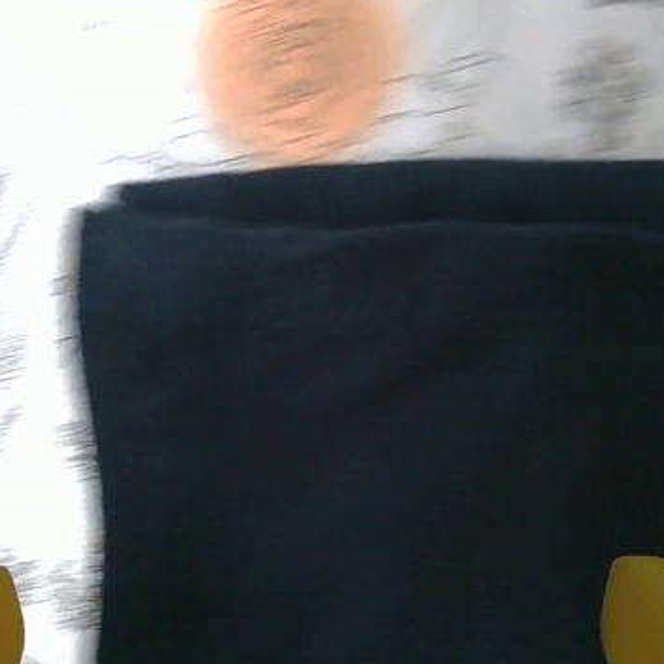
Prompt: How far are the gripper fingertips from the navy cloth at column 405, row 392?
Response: About 0.058 m.

